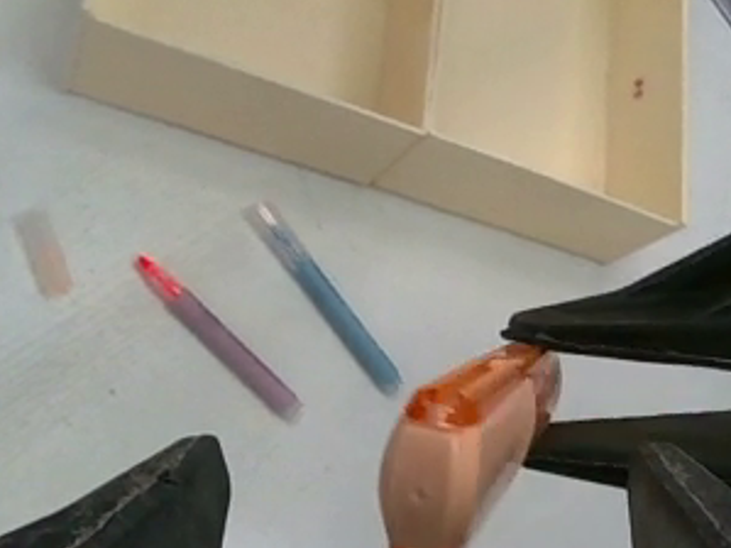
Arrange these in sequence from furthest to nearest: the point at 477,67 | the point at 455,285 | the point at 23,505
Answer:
1. the point at 477,67
2. the point at 455,285
3. the point at 23,505

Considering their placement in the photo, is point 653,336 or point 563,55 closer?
point 653,336

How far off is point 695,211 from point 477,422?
0.563 metres

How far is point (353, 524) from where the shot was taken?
1.576 ft

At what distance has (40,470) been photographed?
1.410ft

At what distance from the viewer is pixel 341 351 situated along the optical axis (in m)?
0.508

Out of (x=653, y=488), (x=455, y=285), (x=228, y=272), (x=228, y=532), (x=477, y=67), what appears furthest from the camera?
(x=477, y=67)

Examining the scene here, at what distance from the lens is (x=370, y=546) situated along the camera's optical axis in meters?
0.480

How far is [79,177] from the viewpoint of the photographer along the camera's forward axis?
48.0cm

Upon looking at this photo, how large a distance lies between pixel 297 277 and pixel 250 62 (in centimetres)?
12.1

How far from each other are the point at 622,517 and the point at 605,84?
11.30 inches

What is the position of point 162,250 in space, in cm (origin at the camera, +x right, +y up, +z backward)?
(-9.8, 1.1, -48.5)

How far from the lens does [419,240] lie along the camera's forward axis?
549 mm

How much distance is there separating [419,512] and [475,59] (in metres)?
0.500

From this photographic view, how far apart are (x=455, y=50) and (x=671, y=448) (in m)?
0.494

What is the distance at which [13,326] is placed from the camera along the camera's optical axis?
1.461 ft

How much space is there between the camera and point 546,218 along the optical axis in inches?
21.85

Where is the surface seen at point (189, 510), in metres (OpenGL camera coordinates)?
(-0.024, -0.033, -0.133)

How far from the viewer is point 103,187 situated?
48.3 centimetres

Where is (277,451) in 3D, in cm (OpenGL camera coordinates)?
(-4.3, -8.8, -47.7)

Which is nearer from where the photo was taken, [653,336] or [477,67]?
[653,336]

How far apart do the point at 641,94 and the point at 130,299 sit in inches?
13.45

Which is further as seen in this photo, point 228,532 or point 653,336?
point 228,532
